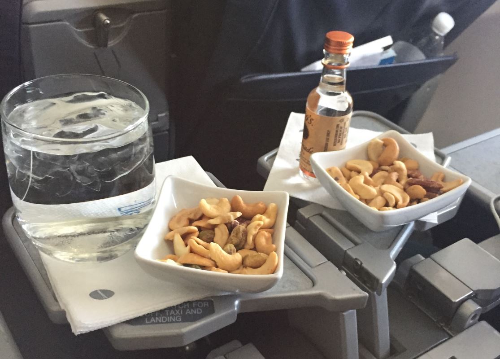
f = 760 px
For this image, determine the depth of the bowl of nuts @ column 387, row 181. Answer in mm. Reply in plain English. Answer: The range from the camera to the bowl of nuts @ column 387, row 181 is 583 millimeters.
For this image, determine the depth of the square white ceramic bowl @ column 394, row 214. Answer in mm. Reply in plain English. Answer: The range from the camera to the square white ceramic bowl @ column 394, row 214 is 546 millimeters.
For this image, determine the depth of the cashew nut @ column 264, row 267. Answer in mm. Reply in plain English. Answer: The range from the camera to the cashew nut @ column 264, row 267 is 487 millimeters.
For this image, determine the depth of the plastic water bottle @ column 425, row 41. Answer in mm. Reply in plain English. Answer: The range from the camera to the plastic water bottle @ column 425, row 41 is 811 millimeters.
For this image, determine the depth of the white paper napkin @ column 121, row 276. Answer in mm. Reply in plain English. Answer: The range from the camera to the white paper napkin @ column 121, row 276 is 517 millimeters.
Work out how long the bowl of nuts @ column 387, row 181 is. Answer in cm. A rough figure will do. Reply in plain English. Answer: The longest measurement of the bowl of nuts @ column 387, row 181 is around 12 centimeters.
